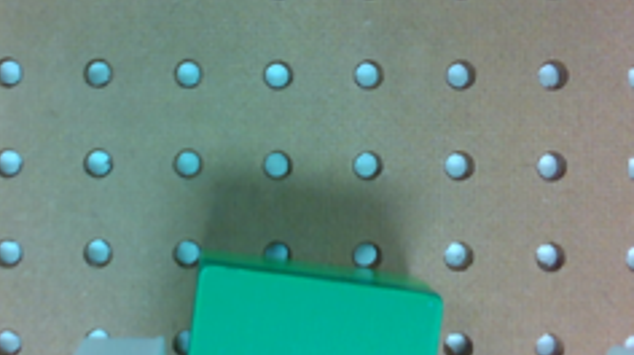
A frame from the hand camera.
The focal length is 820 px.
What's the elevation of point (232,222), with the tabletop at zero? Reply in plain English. It's 0.0 centimeters up.
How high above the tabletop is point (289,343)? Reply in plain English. It's 3.2 centimeters up.
